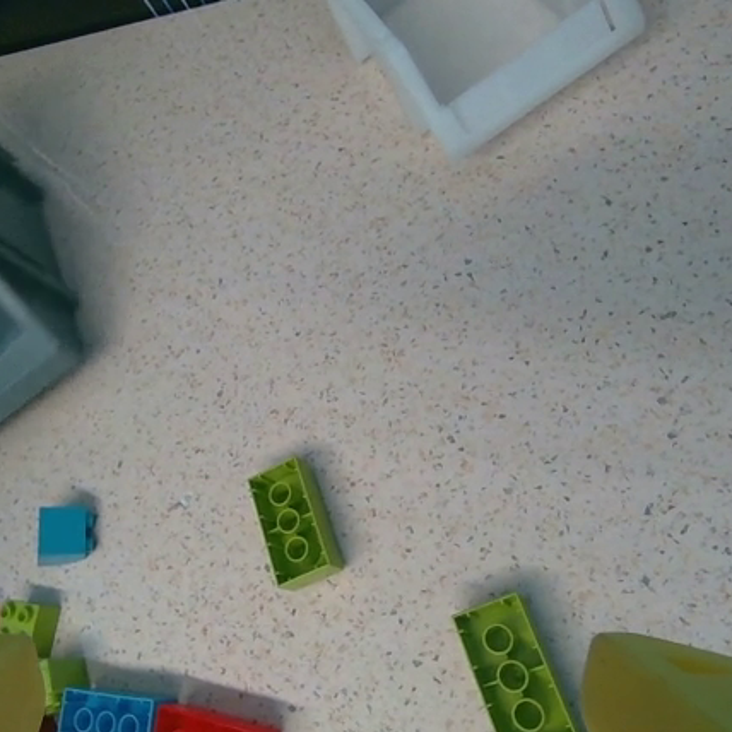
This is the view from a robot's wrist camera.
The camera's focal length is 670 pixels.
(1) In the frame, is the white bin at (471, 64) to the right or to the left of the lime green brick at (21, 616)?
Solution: right
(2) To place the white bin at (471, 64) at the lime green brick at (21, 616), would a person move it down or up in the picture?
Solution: down
